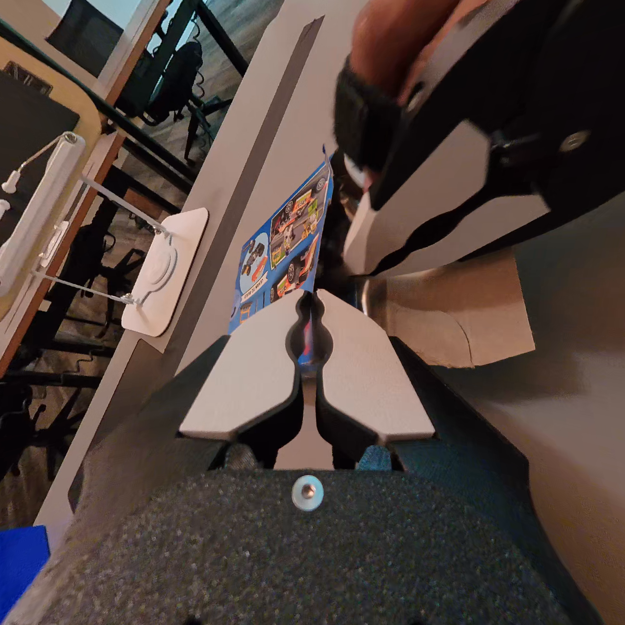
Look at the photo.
farthest of the surface at (19,553) and the surface at (346,133) ... the surface at (19,553)
more remote of the surface at (457,343) and the surface at (219,162) ... the surface at (219,162)
the surface at (210,134) compared to the surface at (1,232), nearer ... the surface at (1,232)
sensor-to-surface at (342,165) distance ... 170 millimetres
